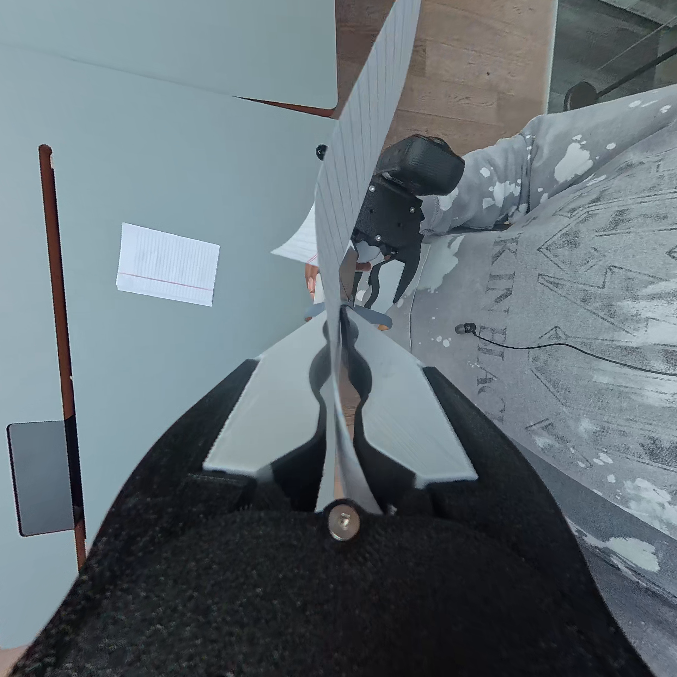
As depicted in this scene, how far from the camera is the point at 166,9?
0.56m

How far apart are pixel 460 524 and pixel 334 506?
25 mm

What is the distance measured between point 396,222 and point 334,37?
0.69m

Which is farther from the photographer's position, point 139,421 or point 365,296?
point 139,421

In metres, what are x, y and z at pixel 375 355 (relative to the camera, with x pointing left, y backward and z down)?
(-0.013, -0.101, 0.006)

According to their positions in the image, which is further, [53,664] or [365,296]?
[365,296]

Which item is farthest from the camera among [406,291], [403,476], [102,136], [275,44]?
[275,44]

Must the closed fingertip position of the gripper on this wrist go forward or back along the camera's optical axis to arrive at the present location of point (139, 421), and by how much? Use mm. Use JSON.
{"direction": "forward", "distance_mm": 486}

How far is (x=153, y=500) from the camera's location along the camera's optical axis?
5.8 centimetres

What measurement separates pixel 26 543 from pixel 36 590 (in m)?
0.12

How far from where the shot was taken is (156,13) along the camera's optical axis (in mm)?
555

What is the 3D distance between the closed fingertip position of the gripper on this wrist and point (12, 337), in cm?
75.4

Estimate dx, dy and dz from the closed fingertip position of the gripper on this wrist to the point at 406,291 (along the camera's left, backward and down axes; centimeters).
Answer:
(-10.0, -26.5, -5.5)

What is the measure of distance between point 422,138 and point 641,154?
21.2 cm

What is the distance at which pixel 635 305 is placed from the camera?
0.22 meters

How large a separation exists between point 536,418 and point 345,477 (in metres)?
0.26

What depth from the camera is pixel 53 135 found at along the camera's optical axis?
52.9 cm

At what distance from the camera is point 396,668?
3.7 centimetres

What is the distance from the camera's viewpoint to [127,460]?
644 mm

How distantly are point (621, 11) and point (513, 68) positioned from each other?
2.841 ft

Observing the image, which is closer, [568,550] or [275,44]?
[568,550]

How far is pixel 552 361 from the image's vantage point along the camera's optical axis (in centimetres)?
26.1

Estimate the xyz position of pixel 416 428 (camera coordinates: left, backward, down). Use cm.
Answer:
(-2.0, -7.4, 2.3)

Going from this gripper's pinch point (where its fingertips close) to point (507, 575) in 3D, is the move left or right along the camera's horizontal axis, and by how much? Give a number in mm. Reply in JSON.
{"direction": "right", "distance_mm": 27}

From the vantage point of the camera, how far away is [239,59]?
0.60 metres

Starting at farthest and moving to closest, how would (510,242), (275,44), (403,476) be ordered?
(275,44) → (510,242) → (403,476)

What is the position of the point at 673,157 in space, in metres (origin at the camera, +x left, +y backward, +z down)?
(-0.260, -0.220, -0.141)
